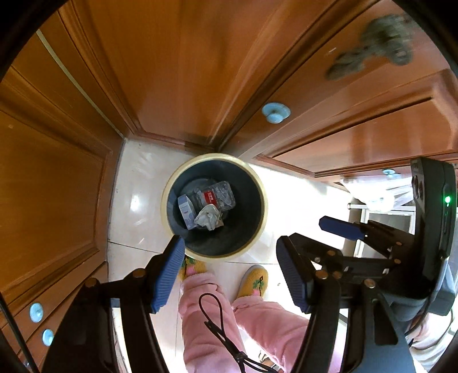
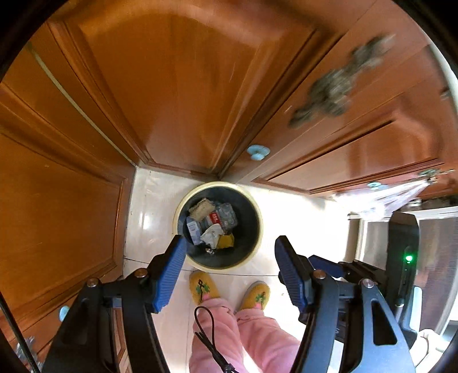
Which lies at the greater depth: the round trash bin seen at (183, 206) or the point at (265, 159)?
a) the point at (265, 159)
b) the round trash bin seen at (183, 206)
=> b
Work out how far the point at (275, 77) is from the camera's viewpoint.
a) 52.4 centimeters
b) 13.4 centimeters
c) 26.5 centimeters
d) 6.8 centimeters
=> b
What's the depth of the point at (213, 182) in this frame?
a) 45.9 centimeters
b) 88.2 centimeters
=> a
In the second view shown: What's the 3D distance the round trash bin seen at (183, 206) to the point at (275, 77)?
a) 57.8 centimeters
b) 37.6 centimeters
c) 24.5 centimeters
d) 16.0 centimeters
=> b
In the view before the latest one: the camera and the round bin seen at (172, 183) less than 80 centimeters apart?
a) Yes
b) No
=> a
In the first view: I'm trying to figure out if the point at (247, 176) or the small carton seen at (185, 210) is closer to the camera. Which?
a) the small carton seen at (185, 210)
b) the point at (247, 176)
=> b
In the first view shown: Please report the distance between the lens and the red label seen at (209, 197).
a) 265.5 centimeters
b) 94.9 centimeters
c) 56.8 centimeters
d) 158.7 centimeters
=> c
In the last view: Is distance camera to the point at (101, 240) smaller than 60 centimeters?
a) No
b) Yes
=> b
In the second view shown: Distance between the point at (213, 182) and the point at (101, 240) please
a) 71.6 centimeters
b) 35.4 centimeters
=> b
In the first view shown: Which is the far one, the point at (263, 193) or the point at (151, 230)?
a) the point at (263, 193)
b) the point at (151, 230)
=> b
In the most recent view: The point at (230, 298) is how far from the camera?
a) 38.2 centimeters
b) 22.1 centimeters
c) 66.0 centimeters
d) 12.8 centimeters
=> c
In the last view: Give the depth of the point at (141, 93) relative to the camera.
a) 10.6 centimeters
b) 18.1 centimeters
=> b
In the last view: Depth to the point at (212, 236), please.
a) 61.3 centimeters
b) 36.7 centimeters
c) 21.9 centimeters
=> a
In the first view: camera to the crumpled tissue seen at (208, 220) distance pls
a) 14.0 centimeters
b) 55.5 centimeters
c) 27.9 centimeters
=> b
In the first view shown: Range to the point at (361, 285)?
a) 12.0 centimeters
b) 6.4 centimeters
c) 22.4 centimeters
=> b
